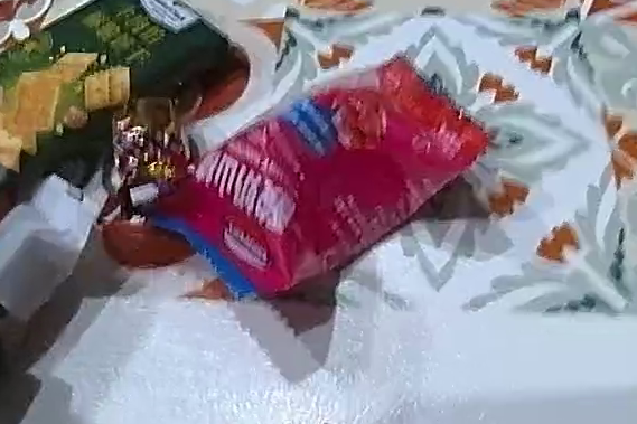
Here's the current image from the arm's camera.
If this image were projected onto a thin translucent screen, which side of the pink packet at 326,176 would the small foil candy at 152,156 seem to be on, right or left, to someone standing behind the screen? right
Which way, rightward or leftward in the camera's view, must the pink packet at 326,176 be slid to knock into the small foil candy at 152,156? leftward
